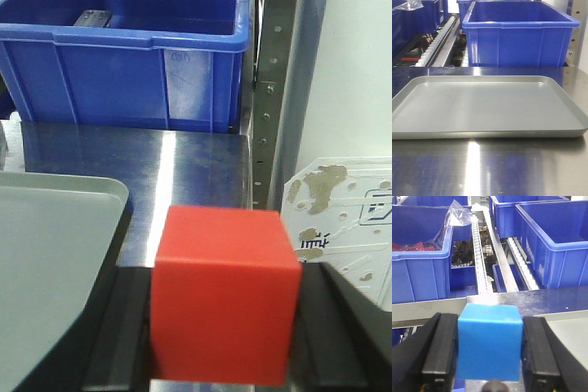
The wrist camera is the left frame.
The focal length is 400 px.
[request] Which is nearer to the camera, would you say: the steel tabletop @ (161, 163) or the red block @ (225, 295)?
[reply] The red block
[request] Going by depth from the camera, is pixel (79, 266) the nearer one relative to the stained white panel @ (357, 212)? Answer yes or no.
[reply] Yes
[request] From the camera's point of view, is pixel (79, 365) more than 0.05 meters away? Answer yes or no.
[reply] Yes
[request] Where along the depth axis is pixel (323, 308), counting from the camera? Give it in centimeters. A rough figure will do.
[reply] 9 centimeters
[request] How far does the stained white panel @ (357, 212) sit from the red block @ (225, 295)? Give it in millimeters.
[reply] 871 millimeters
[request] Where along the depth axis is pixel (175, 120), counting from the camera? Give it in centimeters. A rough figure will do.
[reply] 59 centimeters
